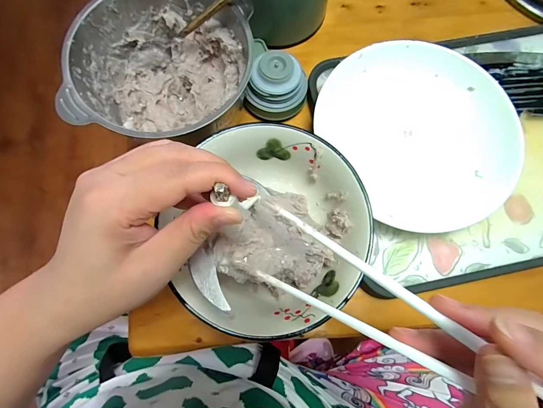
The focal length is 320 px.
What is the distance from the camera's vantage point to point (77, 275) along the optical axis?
0.170m

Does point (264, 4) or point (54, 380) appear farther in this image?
point (54, 380)

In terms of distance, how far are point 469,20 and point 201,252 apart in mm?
474

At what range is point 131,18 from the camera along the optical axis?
342 millimetres

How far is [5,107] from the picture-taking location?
1.281 m

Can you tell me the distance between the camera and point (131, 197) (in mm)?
159

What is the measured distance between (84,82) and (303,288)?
29.2 centimetres

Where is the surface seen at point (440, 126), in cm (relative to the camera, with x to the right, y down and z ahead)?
(19.2, -8.8, 36.1)

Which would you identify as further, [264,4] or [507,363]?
[264,4]

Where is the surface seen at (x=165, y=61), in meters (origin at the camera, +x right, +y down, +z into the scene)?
(-0.125, -0.167, 0.372)

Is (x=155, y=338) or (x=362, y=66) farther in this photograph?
(x=362, y=66)

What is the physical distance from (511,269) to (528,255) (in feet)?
0.074

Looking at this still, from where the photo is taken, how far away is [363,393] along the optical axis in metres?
0.473

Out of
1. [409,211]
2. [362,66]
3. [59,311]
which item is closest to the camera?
[59,311]

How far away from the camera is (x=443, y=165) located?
0.349m

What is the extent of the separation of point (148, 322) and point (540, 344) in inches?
12.67

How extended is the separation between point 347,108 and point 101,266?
0.290m

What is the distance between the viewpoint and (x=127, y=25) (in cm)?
34.5

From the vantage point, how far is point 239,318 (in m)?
0.272

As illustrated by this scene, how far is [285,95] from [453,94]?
7.68 inches

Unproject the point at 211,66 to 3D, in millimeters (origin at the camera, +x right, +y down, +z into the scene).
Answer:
(-72, -164, 380)

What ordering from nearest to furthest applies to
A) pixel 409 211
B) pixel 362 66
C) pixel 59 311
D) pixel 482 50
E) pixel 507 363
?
pixel 507 363 < pixel 59 311 < pixel 409 211 < pixel 362 66 < pixel 482 50

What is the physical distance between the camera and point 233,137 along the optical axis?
0.986 feet
